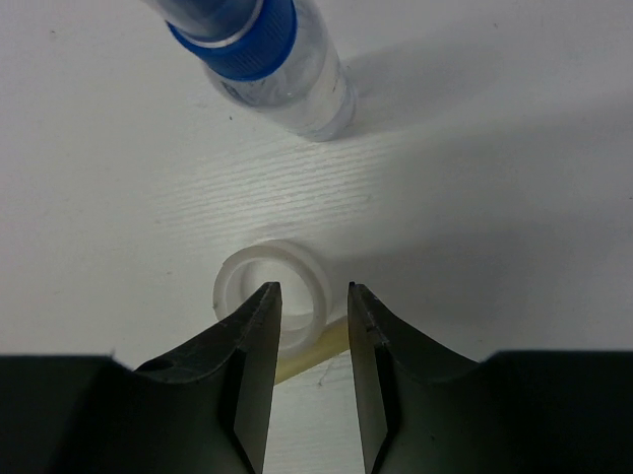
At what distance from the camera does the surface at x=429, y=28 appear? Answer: 161 mm
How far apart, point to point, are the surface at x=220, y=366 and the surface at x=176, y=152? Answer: 140 mm
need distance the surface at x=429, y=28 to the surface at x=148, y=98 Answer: 128 mm
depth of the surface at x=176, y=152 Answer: 187 mm
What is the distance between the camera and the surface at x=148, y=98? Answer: 185 mm
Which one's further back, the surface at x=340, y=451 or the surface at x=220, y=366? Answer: The surface at x=340, y=451
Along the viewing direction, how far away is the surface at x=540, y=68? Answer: 156 mm
